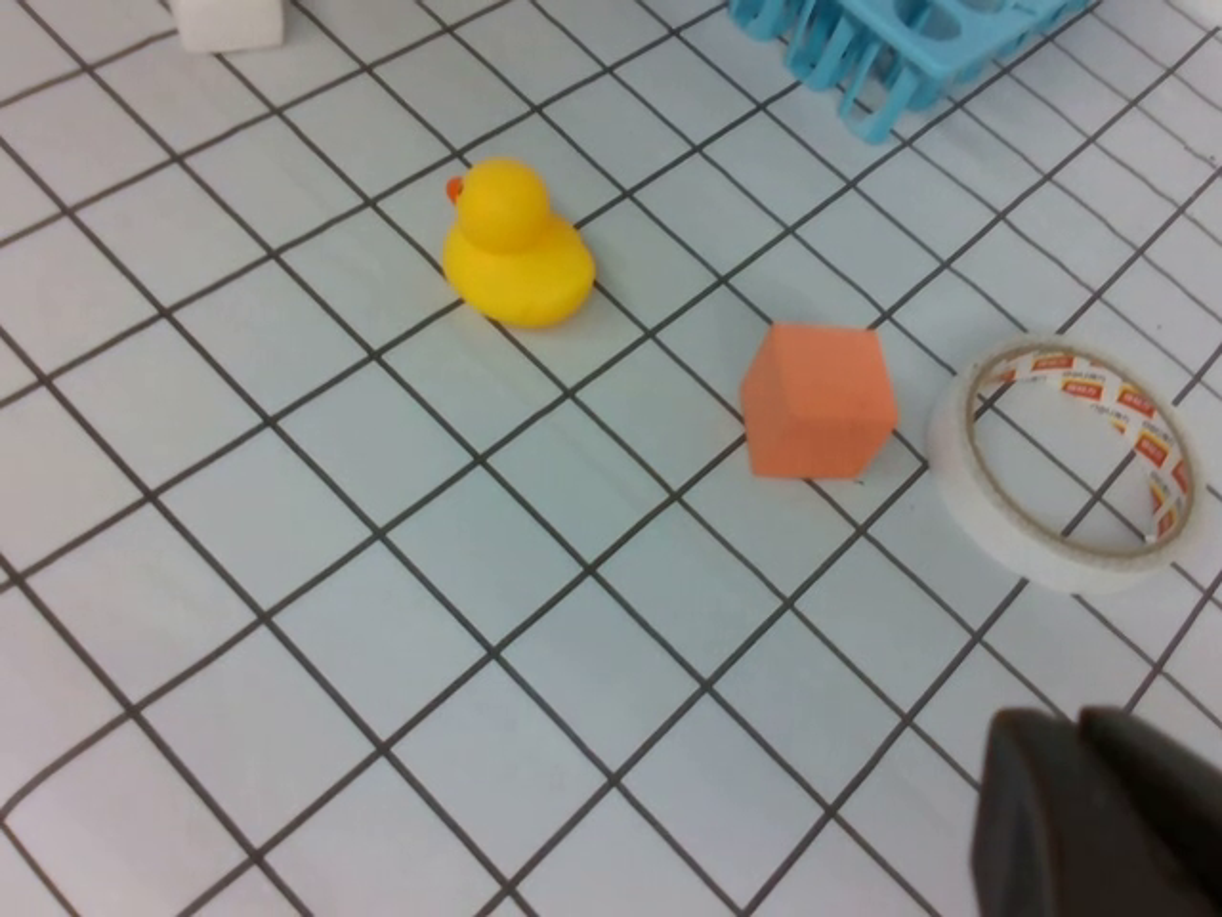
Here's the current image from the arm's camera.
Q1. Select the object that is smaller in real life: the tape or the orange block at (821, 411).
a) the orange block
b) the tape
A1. a

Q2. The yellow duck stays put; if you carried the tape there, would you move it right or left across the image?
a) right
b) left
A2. b

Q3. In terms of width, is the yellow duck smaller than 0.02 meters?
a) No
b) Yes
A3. a

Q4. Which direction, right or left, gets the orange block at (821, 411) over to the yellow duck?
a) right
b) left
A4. b

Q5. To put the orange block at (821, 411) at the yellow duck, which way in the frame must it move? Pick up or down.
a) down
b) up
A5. b

